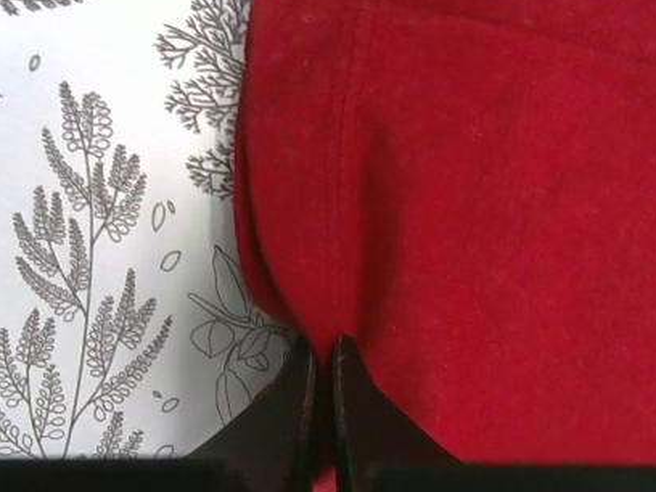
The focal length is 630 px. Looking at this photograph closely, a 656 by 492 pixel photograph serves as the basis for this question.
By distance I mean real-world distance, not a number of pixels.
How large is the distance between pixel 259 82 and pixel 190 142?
0.77 inches

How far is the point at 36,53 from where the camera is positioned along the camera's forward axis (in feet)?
0.42

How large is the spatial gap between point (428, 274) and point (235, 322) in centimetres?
4.7

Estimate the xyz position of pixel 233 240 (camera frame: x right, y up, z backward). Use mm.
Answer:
(-21, 1, -143)

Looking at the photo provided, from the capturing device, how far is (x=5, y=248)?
133mm

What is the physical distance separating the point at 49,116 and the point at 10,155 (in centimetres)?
1.1

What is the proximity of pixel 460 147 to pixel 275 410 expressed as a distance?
0.259 ft

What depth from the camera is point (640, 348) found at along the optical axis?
0.17m

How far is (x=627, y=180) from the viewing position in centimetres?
15.8

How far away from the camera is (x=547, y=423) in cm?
16.6

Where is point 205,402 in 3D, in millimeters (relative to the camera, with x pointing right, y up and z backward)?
(-29, -37, -148)

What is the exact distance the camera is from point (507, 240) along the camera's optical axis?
0.503 feet

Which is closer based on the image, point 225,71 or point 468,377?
point 225,71

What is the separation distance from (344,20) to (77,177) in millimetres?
66

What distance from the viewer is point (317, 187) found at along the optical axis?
0.14 metres

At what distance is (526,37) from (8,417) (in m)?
0.14

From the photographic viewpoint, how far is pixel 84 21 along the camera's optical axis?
129mm

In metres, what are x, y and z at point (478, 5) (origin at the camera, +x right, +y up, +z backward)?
(0.034, 0.054, -0.144)

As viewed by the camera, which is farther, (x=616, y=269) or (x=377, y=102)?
(x=616, y=269)

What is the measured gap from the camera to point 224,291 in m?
0.14

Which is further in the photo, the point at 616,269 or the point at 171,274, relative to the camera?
the point at 616,269
